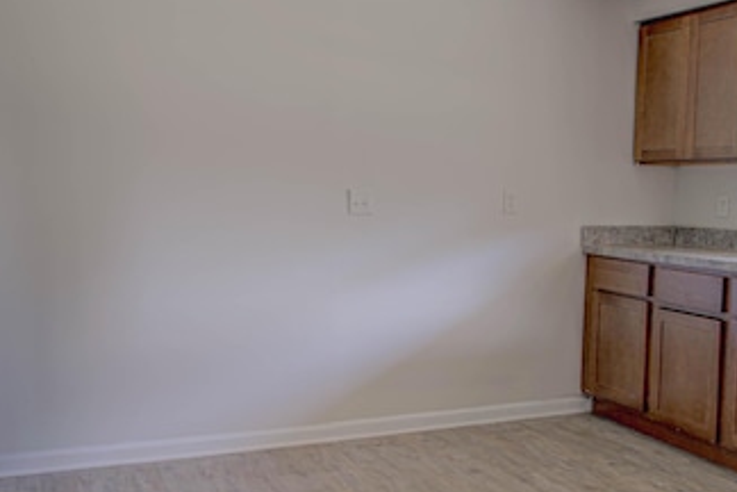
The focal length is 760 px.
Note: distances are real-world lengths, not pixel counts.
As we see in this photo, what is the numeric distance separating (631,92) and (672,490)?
6.91 feet

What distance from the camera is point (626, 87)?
4.10 meters

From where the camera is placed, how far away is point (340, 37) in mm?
3495

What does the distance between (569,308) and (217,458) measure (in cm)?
200

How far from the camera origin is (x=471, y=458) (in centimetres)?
337

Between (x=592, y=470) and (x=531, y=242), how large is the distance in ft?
4.01

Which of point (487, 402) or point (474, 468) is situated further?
point (487, 402)

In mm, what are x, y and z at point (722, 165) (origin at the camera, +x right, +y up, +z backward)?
(1733, 395, -3750)

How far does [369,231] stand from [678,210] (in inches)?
71.5

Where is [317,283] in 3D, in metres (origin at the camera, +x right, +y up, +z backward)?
(-0.24, -0.18, -3.53)

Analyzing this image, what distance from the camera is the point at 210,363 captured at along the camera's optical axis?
3367 millimetres

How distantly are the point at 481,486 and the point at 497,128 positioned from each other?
1763 mm

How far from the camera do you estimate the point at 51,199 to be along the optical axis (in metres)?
3.06

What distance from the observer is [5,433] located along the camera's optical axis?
307cm

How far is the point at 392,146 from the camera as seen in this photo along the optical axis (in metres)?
3.64

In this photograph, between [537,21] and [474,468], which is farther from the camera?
[537,21]

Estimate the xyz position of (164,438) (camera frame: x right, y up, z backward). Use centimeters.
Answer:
(-89, -84, -331)

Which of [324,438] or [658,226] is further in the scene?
[658,226]

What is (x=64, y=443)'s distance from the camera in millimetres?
3150

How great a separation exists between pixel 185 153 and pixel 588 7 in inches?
88.0

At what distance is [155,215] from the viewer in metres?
3.23
